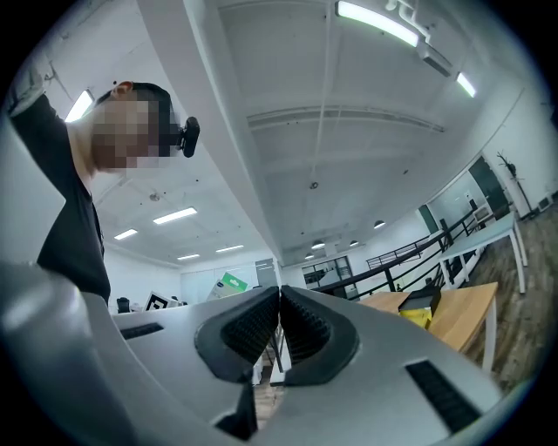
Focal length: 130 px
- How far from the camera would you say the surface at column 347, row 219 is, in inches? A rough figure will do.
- 252in
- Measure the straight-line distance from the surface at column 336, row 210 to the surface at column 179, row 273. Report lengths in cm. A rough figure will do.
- 898cm
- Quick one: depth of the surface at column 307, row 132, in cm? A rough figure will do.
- 228cm
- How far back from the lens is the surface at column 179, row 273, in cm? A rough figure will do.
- 629cm
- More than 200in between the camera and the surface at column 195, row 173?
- no
